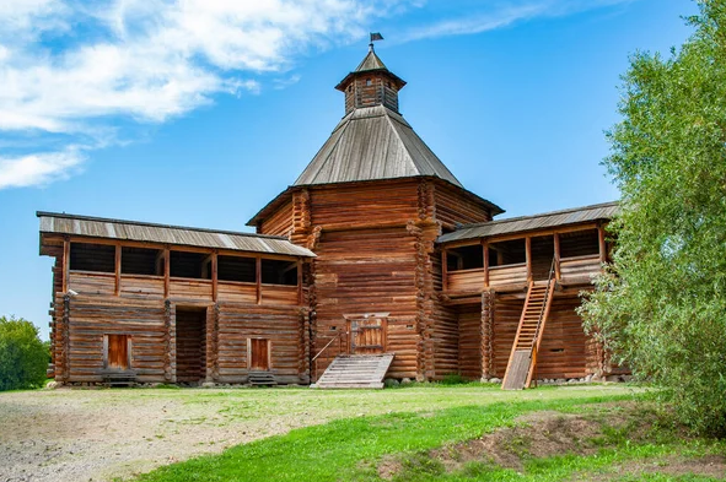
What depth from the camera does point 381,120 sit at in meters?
38.4

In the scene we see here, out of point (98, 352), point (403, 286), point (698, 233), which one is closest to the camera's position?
point (698, 233)

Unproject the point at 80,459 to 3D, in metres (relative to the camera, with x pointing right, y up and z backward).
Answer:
(-4.93, -3.82, -13.66)

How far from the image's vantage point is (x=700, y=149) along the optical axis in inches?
672

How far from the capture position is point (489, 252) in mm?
36076

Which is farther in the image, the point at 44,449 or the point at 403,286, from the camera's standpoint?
the point at 403,286

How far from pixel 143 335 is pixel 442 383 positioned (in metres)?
12.1

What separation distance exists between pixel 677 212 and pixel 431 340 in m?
16.3

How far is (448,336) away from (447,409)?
1548 centimetres

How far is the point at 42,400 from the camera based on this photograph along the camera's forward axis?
72.5 feet

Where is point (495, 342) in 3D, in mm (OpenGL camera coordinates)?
(5418, -4163, -31991)

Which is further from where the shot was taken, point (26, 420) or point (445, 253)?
point (445, 253)

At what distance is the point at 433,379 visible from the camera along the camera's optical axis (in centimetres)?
3231

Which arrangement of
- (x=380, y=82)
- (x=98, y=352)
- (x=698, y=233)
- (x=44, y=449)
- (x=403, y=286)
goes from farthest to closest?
(x=380, y=82) > (x=403, y=286) > (x=98, y=352) > (x=698, y=233) > (x=44, y=449)

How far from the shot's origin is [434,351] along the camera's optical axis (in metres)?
32.7

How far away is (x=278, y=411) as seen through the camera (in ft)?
62.8

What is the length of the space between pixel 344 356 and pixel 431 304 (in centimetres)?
423

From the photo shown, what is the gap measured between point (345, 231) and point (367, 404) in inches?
556

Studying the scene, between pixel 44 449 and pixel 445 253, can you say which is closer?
pixel 44 449

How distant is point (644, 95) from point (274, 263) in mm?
20360

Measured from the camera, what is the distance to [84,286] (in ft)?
91.6

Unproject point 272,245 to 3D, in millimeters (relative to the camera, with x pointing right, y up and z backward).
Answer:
(-3833, -206, -33022)

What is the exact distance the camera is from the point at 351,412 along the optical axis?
61.2 feet
